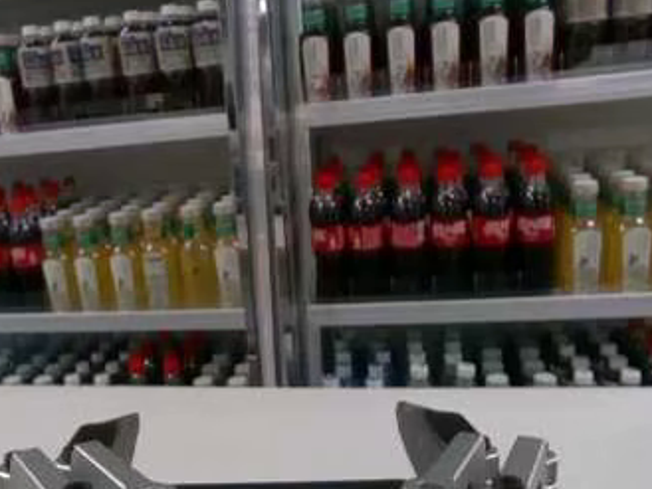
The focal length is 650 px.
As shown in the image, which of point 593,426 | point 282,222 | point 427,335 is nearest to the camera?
point 593,426

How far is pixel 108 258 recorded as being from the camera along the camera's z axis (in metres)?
1.25

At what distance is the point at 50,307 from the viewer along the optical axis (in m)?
1.27

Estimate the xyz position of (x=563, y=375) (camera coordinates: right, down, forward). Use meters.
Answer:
(0.419, 0.234, 1.196)

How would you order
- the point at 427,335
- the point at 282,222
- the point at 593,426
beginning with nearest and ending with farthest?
the point at 593,426, the point at 282,222, the point at 427,335

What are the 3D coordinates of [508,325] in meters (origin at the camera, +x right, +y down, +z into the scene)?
(0.372, 0.170, 1.384)

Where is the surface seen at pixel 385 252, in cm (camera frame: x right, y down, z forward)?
(10.2, 1.5, 118.7)

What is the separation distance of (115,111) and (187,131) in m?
0.16

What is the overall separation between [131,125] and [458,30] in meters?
0.60

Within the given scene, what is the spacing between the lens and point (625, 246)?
3.651 ft

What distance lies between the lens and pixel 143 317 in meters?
1.22

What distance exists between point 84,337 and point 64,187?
36.9cm

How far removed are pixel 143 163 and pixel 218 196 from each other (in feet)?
0.99

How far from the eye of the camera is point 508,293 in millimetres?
1167

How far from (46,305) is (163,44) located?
0.57 meters

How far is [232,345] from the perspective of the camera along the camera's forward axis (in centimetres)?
141.6

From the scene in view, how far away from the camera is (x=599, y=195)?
1.20m

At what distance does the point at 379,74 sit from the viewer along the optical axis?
1.17m

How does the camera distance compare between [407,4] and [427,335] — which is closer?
[407,4]

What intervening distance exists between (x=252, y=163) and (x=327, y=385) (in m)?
0.44

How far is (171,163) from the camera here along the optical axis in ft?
4.90
